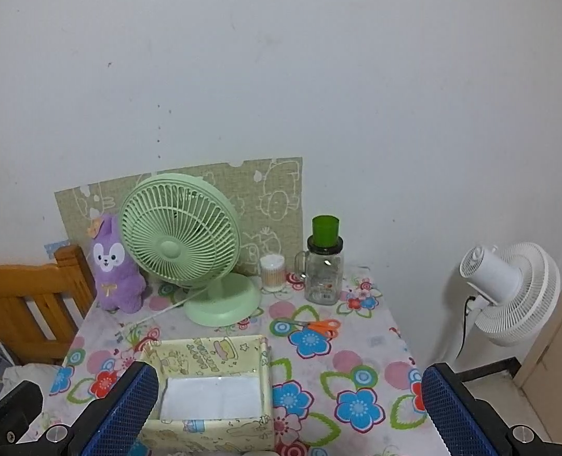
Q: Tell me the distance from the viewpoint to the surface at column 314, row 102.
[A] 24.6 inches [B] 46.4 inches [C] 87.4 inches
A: [A]
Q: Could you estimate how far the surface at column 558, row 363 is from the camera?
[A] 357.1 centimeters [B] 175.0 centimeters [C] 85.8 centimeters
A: [C]
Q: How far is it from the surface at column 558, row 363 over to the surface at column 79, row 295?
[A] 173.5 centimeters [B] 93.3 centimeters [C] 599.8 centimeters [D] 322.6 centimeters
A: [A]
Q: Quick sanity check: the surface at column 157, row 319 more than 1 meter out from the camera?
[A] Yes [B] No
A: [B]
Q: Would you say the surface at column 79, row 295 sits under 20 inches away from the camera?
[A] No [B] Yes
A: [A]
